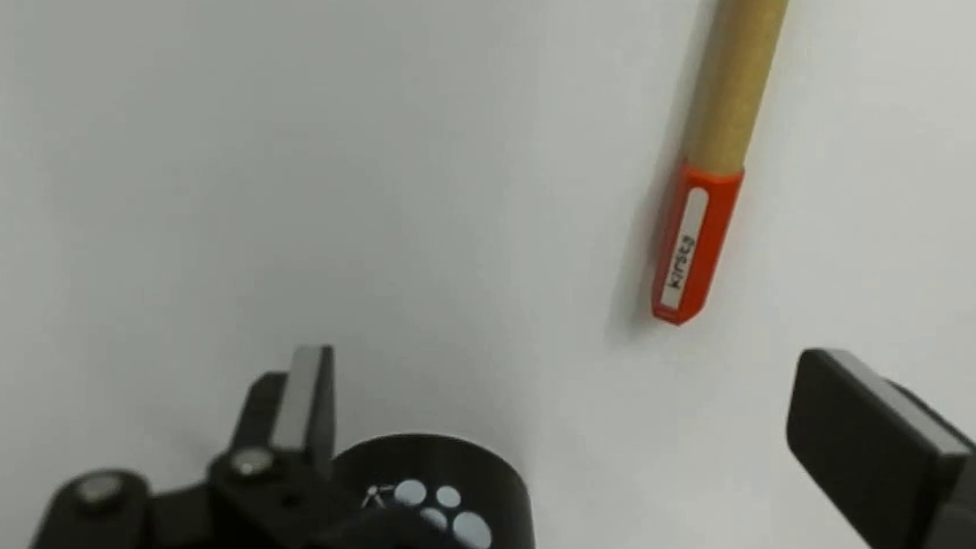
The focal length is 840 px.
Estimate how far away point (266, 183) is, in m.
0.236
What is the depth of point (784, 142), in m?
0.221
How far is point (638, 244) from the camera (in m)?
0.243
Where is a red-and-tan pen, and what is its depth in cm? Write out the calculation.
Location: (695, 207)
Endpoints: (699, 81), (761, 97)
Size in pixels = √((761 - 699)² + (97 - 81)²) = 64 px
Actual size ≈ 1.5 cm
Depth = focal length · actual size / size in pixels = 840 · 1.5 / 64 = 19.7 cm
